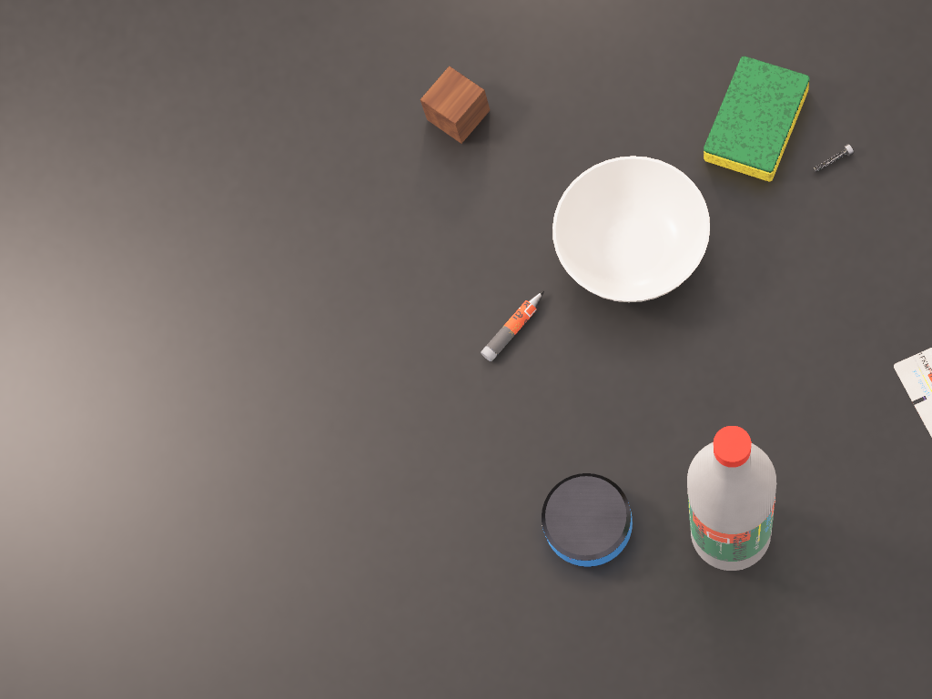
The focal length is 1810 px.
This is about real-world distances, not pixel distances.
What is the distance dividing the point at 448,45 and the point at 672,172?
11.86 inches

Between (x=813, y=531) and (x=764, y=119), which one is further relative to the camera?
(x=764, y=119)

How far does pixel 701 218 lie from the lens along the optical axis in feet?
5.863

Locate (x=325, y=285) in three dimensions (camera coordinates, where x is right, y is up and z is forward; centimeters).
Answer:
(-14.5, 6.6, 186.1)

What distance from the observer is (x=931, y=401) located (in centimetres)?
173.5

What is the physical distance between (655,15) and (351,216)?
38.6cm

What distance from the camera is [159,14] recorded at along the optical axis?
6.545 ft

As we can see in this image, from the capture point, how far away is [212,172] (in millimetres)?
1922

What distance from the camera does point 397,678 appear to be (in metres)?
1.718

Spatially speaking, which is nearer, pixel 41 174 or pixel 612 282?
pixel 612 282

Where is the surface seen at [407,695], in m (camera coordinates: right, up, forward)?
(-0.056, -0.328, 1.711)

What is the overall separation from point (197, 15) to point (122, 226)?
0.842ft

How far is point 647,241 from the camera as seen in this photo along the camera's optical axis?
5.987ft

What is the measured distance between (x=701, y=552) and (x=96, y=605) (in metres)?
0.595

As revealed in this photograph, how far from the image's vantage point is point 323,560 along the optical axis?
1.765m

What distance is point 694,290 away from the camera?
1.805 meters

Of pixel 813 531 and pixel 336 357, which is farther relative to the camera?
pixel 336 357
